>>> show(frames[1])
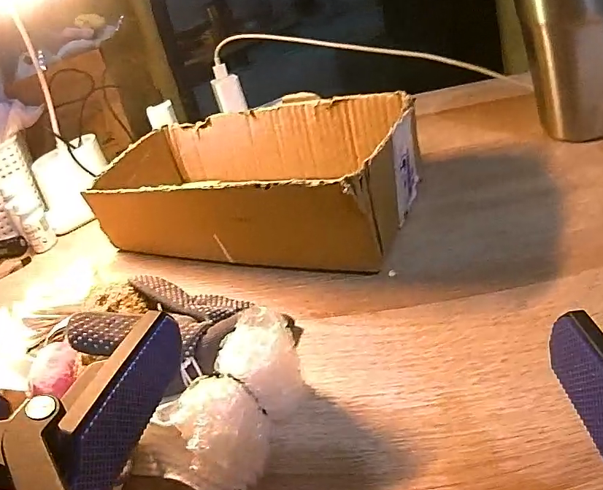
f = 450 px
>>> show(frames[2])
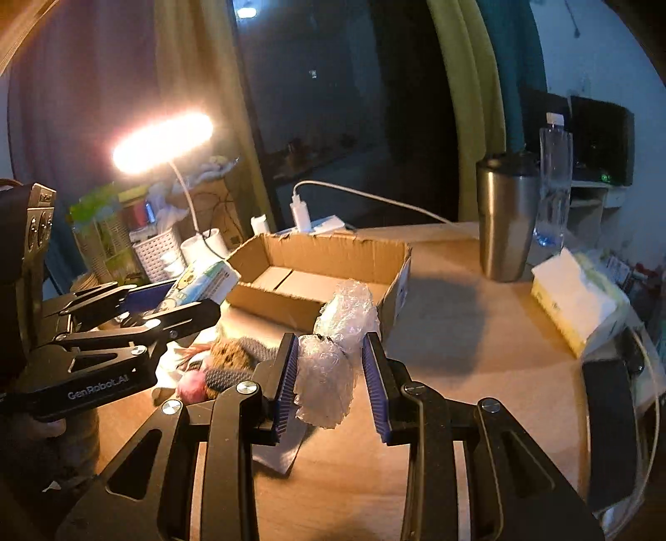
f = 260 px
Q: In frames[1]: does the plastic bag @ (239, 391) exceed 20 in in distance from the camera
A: no
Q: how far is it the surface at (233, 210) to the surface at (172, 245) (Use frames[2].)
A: Roughly 6.3 in.
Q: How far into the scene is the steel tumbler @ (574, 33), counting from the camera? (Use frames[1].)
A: 9.8 in, roughly.
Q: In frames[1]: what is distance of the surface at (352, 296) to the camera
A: Its depth is about 10.1 in.
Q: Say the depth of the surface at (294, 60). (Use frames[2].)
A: The depth is 25.5 in.
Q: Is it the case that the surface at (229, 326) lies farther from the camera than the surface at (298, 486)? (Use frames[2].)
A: yes
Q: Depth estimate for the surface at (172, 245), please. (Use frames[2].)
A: 18.2 in, roughly.
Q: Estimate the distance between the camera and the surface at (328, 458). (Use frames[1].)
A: The surface at (328, 458) sits about 6.9 in away.
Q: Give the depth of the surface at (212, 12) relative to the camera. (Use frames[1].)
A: About 31.5 in.
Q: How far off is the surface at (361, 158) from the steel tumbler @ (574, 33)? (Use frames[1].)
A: ~7.6 in
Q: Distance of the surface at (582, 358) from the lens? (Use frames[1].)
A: 3.3 in from the camera.
